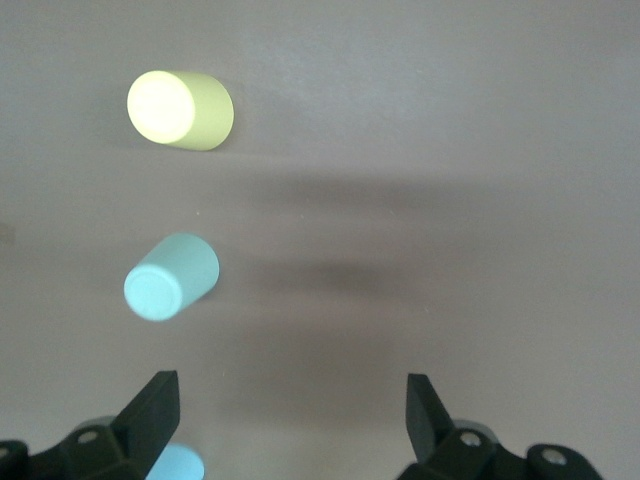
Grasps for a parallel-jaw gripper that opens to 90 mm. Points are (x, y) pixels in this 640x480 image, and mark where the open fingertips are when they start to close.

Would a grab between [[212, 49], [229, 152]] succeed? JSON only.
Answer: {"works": false, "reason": "slips"}

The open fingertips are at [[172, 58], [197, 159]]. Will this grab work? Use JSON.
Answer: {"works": true}

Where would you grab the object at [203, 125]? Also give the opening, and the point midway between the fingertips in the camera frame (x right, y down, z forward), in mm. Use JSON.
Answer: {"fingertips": [[180, 156], [182, 61]], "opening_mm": 81, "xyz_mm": [-124, -116, 340]}

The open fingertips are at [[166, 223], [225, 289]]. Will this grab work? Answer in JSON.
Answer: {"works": false, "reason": "misses"}

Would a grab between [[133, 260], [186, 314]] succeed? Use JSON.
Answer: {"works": true}

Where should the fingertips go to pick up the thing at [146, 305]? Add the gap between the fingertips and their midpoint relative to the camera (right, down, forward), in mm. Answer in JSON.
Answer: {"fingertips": [[139, 246], [197, 310]], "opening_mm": 84, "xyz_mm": [-150, 37, 378]}

